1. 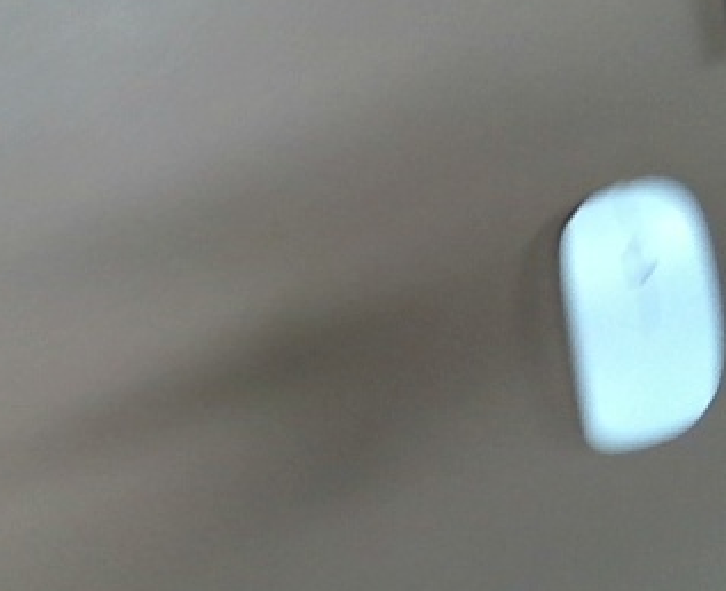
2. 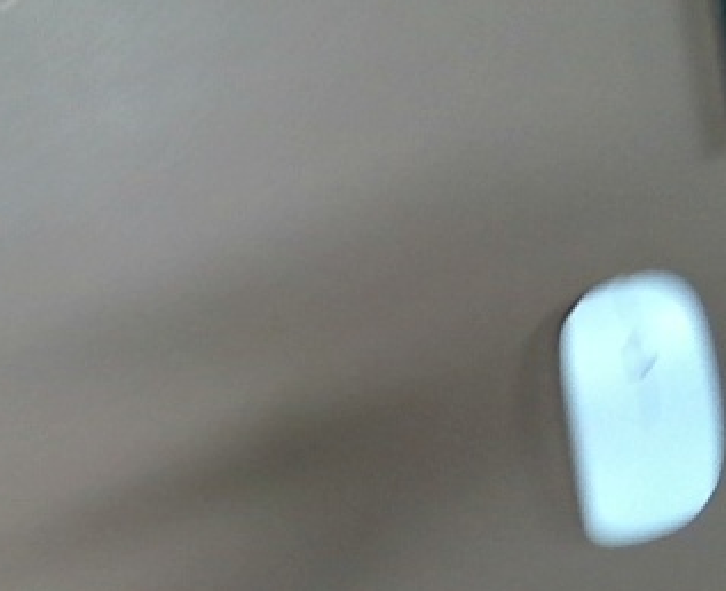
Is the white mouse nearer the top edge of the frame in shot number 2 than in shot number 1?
No.
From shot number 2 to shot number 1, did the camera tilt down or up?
Down.
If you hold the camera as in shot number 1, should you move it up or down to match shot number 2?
Up.
